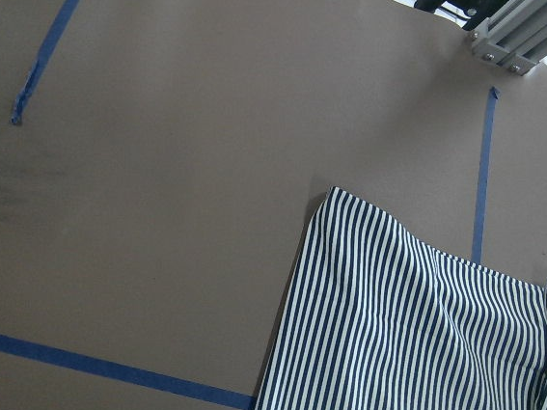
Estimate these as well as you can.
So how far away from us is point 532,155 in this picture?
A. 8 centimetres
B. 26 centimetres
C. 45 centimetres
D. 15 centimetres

C

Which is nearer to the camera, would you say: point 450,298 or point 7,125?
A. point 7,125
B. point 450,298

A

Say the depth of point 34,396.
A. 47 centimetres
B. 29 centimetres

B

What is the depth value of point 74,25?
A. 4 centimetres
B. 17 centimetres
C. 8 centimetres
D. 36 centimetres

D

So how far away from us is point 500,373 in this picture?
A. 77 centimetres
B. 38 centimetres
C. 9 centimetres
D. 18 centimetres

B

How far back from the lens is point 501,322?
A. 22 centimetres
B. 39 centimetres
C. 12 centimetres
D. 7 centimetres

B

